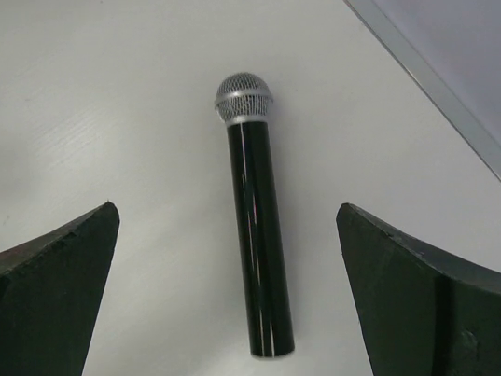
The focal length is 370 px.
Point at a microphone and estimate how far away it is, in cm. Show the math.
Pixel: (243, 100)
Opposite edges: (240, 73), (266, 357)
Size in the image = √((266 − 240)² + (357 − 73)²) = 285 px
Physical size ≈ 22.5 cm
Distance = focal length × physical size / size in the image = 370 × 22.5 / 285 = 29.2 cm
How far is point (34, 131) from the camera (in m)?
0.346
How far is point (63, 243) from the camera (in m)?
0.101
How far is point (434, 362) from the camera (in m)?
0.079
